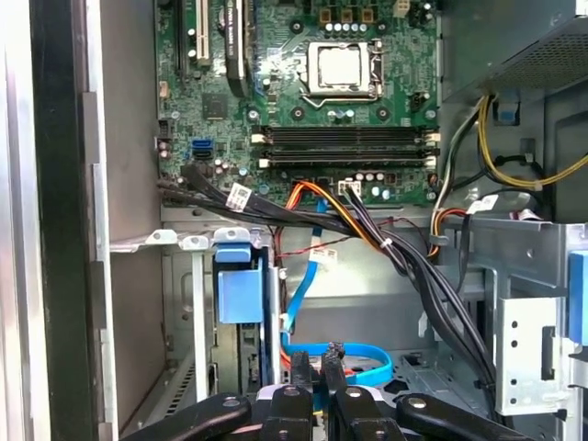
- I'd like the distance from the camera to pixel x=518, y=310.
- 7 in
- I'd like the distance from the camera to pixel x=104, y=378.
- 7 in
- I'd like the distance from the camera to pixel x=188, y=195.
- 10 in
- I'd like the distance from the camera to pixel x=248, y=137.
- 12 in
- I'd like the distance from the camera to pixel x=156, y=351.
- 12 in
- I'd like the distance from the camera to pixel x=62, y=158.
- 6 in
